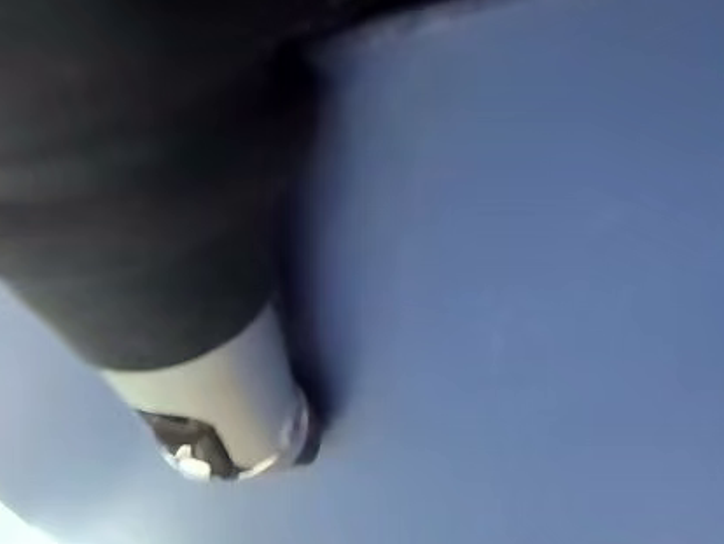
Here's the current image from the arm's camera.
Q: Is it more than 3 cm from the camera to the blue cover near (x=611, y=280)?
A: Yep
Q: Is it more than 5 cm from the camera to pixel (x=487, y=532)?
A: Yep
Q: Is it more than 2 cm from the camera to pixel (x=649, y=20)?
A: Yep
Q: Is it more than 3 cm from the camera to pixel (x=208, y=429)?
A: Yep
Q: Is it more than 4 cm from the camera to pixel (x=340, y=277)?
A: Yep
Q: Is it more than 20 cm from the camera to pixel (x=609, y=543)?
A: Nope
